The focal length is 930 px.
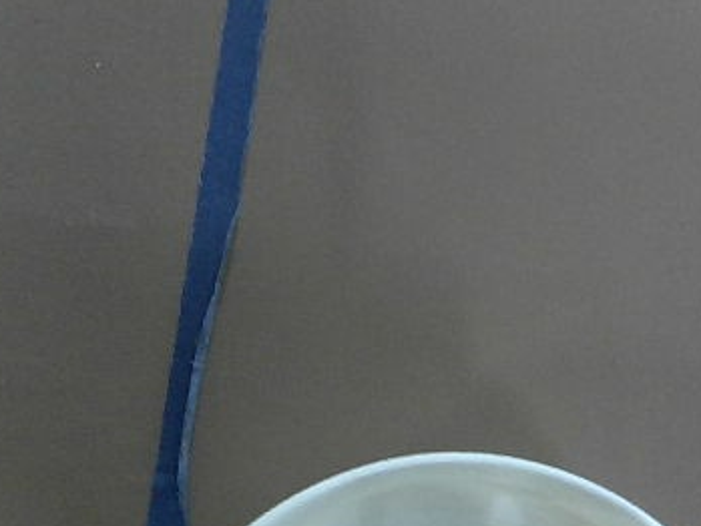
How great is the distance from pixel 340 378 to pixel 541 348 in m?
0.048

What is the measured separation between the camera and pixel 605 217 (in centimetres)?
22.0

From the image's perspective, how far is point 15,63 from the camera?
22.6 centimetres

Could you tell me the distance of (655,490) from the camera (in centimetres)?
21.5

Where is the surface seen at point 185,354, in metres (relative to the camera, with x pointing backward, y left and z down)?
(-0.220, 0.038, 0.021)

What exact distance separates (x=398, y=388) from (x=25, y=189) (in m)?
0.098

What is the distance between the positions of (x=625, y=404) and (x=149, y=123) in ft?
0.427

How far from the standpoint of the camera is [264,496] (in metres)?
0.217

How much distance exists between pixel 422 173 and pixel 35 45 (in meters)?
0.097

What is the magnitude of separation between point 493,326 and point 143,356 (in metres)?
0.081

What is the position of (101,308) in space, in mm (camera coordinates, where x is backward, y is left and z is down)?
(-221, 57, 10)

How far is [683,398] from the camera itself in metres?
0.216

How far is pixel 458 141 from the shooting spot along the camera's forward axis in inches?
8.75

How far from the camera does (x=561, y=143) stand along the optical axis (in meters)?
0.222

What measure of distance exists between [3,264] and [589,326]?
0.137 m

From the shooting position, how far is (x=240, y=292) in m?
0.220

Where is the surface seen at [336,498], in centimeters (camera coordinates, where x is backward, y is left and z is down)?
(-19.3, 0.3, 4.8)

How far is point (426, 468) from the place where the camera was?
18.9 centimetres
